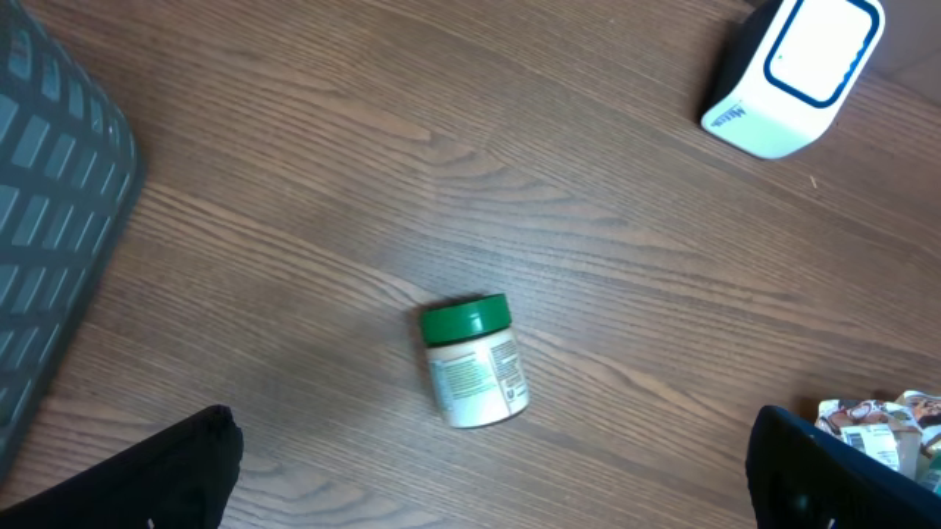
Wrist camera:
Trimming the picture from its right side, which would disappear sooner: the white barcode scanner or the green lid?
Answer: the white barcode scanner
In a top-to-bottom list of what's in the photo, would the white barcode scanner be placed after the green lid?
Answer: no
Suppose a coordinate system puts the white barcode scanner at a higher x than the green lid. Toward which image side, left or right, does x increase?
Answer: right
